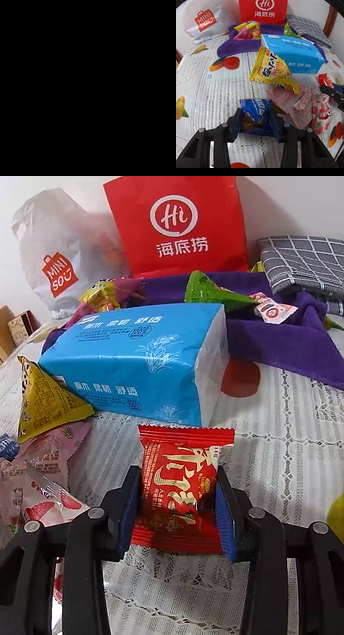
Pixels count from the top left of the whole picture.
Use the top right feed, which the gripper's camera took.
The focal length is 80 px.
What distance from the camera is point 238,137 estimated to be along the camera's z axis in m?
0.098

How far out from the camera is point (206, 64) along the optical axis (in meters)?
0.182

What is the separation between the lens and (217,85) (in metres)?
0.148

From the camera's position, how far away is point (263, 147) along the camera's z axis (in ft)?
0.301

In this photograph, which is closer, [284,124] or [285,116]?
[284,124]

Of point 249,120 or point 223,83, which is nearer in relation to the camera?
point 249,120

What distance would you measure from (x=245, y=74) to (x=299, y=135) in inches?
5.81

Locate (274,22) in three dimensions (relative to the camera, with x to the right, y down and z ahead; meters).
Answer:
(0.077, -0.311, 0.308)

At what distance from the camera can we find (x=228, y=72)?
0.167m

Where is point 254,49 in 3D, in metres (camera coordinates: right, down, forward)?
(-0.015, -0.098, 0.208)

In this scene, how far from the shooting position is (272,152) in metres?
0.087

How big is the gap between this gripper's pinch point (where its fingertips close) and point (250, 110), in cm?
2.2

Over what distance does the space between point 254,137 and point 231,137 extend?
5.6cm

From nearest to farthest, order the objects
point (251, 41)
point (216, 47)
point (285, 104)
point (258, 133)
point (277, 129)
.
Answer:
point (277, 129) → point (258, 133) → point (285, 104) → point (251, 41) → point (216, 47)

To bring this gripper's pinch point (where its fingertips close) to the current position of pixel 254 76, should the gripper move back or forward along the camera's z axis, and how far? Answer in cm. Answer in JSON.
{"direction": "forward", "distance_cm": 2.0}

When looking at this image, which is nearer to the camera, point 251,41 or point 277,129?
point 277,129

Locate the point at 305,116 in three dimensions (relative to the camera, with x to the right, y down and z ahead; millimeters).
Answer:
(69, 46, 97)

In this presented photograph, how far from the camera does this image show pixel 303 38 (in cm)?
25.6

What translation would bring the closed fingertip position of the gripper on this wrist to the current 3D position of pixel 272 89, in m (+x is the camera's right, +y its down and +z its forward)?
(0.029, -0.035, 0.011)

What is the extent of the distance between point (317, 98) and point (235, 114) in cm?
13.6

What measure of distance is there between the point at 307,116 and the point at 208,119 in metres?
0.163

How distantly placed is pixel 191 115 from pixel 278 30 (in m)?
0.457

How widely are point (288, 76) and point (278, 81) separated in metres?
0.016

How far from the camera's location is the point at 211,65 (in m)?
0.179

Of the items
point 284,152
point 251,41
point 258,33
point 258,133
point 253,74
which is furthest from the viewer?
point 258,33

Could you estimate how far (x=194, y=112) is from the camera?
0.110 metres

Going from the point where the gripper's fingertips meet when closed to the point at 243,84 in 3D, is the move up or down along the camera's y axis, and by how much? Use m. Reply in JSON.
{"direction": "up", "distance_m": 0.042}
